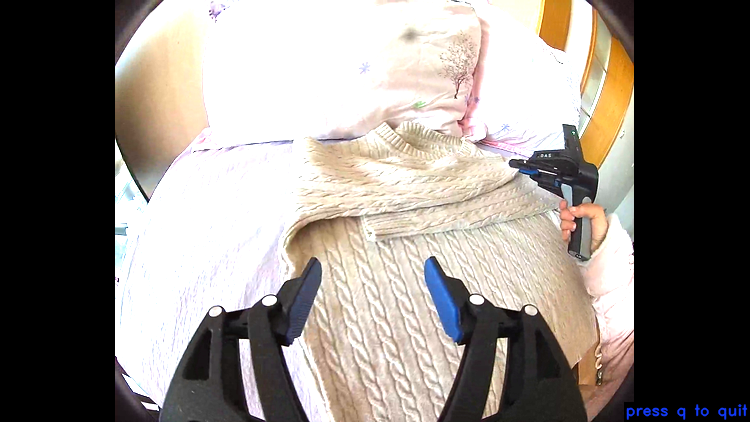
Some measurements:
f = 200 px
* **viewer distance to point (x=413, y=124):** 31.8 centimeters
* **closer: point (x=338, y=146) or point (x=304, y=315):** point (x=304, y=315)
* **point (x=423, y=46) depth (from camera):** 23.3 centimeters
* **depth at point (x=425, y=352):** 13.3 centimeters
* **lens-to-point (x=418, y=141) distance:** 33.0 centimeters
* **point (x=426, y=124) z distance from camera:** 32.4 centimeters
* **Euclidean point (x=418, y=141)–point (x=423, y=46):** 17.3 centimeters
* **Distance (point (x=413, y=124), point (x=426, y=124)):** 2.5 centimeters
